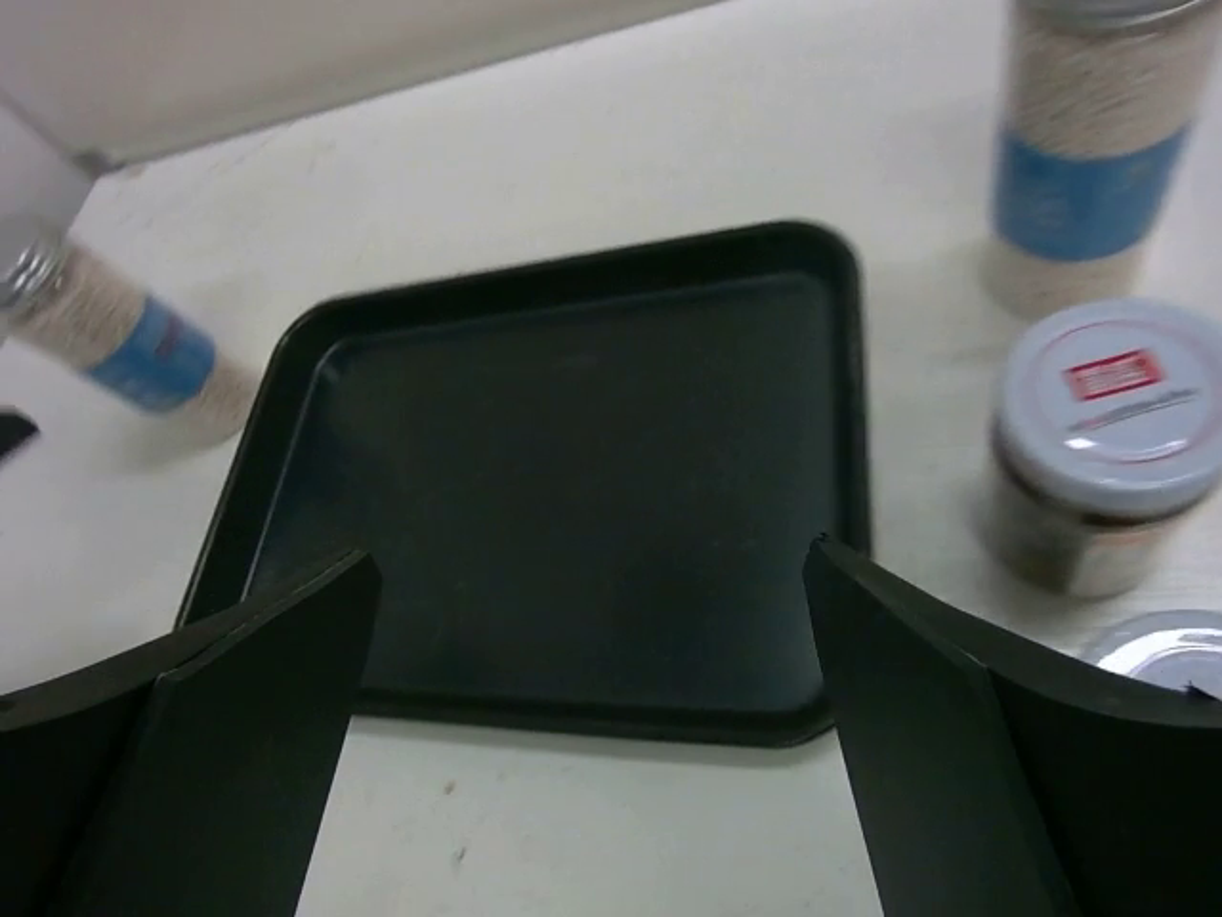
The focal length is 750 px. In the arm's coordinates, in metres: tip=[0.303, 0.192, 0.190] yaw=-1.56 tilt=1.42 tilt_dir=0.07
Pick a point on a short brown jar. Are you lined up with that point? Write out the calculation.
Short brown jar: pixel (1104, 459)
Going straight down, the gripper lands at: (761, 722)
Error right in the picture ≈ 0.113 m
Error up in the picture ≈ 0.041 m
Picture right, in the arm's axes = (cos(yaw), sin(yaw)) = (cos(-1.56), sin(-1.56)) = (0.011, -1.000)
Picture up, in the arm's axes = (-sin(yaw), cos(yaw)) = (1.000, 0.011)
Move = error right × picture right + error up × picture up = 0.113 × (0.011, -1.000) + 0.041 × (1.000, 0.011) = (0.042, -0.113) m
Goal = tip + move = (0.303, 0.192) + (0.042, -0.113) = (0.345, 0.079) m
Length of the move = √(0.042² + (-0.113)²) = 0.121 m
Lined up (within 0.02 m)? 0.121 ≥ 0.02, so no
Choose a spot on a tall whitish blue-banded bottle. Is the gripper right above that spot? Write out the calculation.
Tall whitish blue-banded bottle: pixel (1093, 163)
Going straight down, the gripper lands at: (761, 722)
Error right in the picture ≈ 0.144 m
Error up in the picture ≈ 0.147 m
Picture right, in the arm's axes = (cos(yaw), sin(yaw)) = (cos(-1.56), sin(-1.56)) = (0.011, -1.000)
Picture up, in the arm's axes = (-sin(yaw), cos(yaw)) = (1.000, 0.011)
Move = error right × picture right + error up × picture up = 0.144 × (0.011, -1.000) + 0.147 × (1.000, 0.011) = (0.149, -0.142) m
Goal = tip + move = (0.303, 0.192) + (0.149, -0.142) = (0.452, 0.050) m
Length of the move = √(0.149² + (-0.142)²) = 0.206 m
Lined up (within 0.02 m)? 0.206 ≥ 0.02, so no
